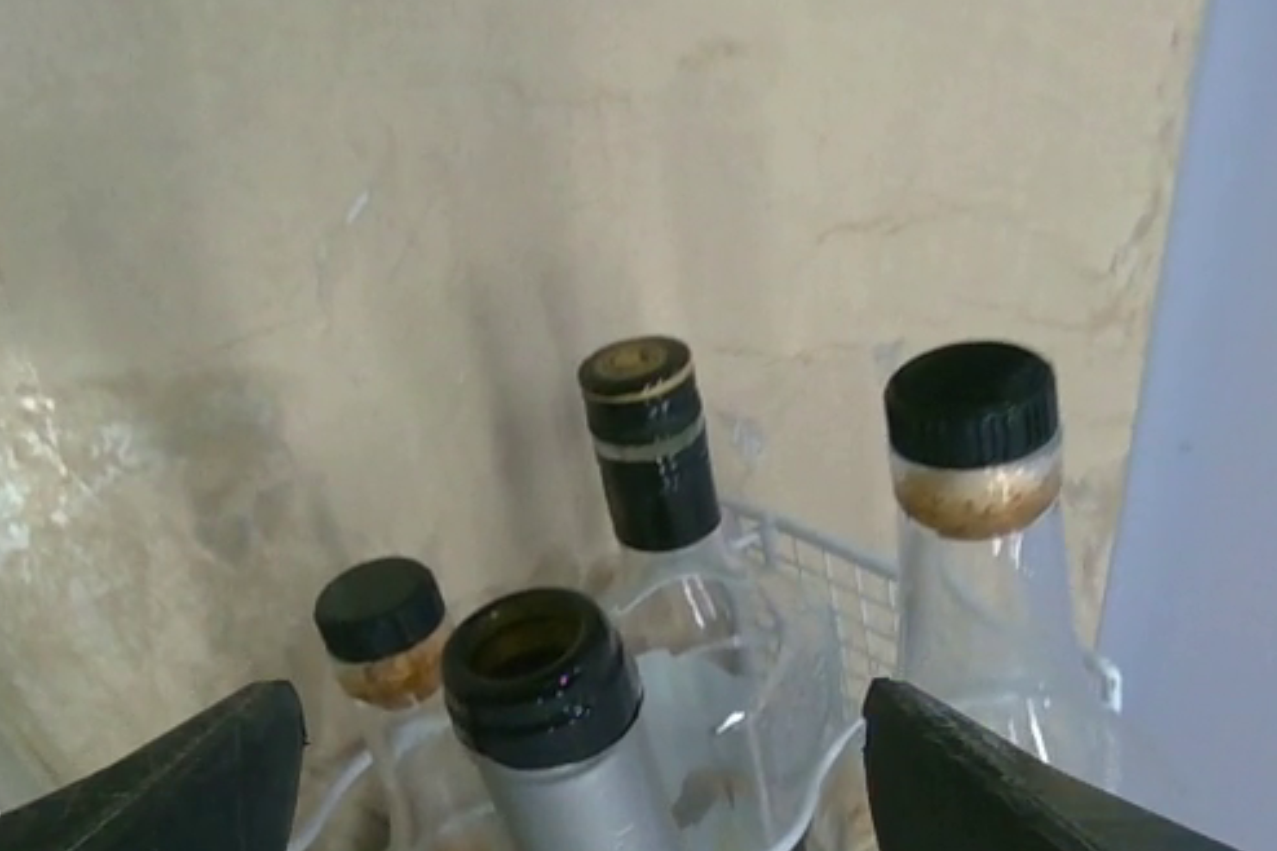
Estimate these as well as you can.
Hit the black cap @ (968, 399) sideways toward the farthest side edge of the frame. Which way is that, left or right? Left.
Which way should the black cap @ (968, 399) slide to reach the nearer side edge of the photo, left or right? Right.
